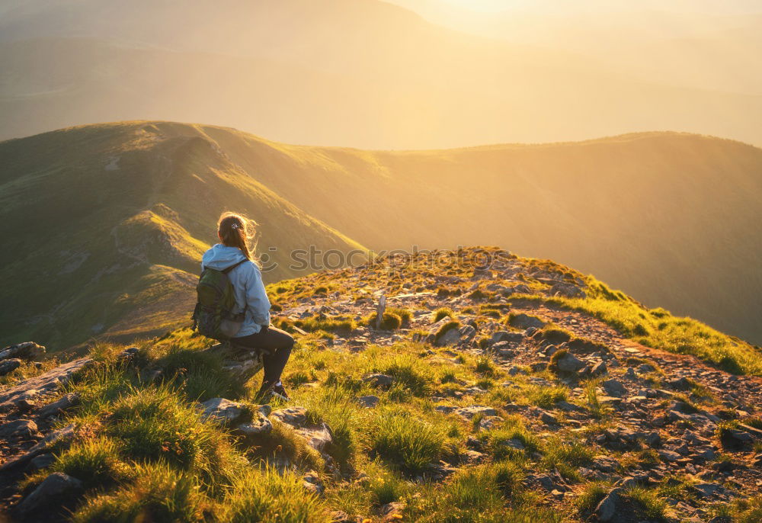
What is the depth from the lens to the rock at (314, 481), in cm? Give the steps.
Edges: (313, 471), (313, 492)
True size across the line of sight: about 27.0 cm
Apparent size = 492 - 471 = 21 px
Focal length: about 420 px
Depth = focal length * true size / apparent size = 420 * 27.0 / 21 = 540.0 cm
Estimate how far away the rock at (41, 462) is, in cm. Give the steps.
Edges: (29, 464), (55, 458)
True size across the line of sight: about 27.6 cm
Apparent size = sqrt((55 - 29)^2 + (464 - 458)^2) = 27 px
Depth = focal length * true size / apparent size = 420 * 27.6 / 27 = 429.3 cm
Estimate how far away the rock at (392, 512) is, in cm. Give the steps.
Edges: (382, 509), (404, 509)
True size across the line of sight: about 26.9 cm
Apparent size = 404 - 382 = 22 px
Depth = focal length * true size / apparent size = 420 * 26.9 / 22 = 513.5 cm
